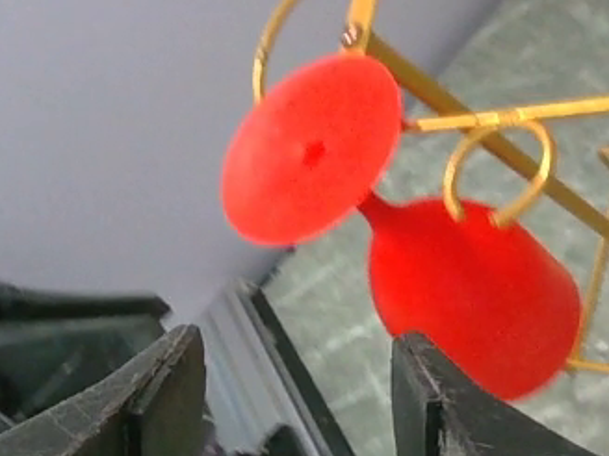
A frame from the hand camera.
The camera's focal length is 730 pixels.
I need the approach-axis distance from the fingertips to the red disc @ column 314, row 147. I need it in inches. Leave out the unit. 4.2
